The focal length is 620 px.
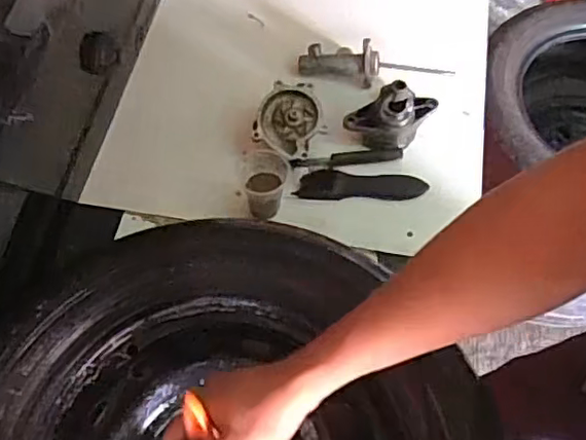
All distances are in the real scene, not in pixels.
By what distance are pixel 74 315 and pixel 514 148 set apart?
2.636ft

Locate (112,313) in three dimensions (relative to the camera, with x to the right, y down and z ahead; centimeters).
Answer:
(-18.2, 9.4, 62.4)

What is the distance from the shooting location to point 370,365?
1.586ft

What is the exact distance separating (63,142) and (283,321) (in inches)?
16.58

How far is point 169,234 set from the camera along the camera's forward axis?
2.200ft

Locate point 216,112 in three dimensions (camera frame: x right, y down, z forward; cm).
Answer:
(-11.9, -16.6, 95.6)

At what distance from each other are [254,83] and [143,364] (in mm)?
496

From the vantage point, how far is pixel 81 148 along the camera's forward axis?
0.877 metres

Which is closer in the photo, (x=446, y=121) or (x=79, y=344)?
(x=79, y=344)

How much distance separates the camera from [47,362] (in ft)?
1.967

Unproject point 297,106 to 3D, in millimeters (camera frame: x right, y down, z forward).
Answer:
(7, -161, 878)

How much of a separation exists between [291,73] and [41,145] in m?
0.397

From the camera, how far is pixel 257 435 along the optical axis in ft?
1.585

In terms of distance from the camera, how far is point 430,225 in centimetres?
85.9

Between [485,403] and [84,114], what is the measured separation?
2.121 ft

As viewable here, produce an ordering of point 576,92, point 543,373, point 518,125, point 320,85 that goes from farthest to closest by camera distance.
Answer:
point 576,92
point 518,125
point 320,85
point 543,373

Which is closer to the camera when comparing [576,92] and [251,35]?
[251,35]

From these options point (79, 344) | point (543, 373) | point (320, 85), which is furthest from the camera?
point (320, 85)

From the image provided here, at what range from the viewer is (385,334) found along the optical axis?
1.541 ft

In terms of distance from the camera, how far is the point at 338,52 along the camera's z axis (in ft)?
3.190

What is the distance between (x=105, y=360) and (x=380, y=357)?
31.6 centimetres

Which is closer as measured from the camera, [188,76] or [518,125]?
[188,76]

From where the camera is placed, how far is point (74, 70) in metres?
0.818
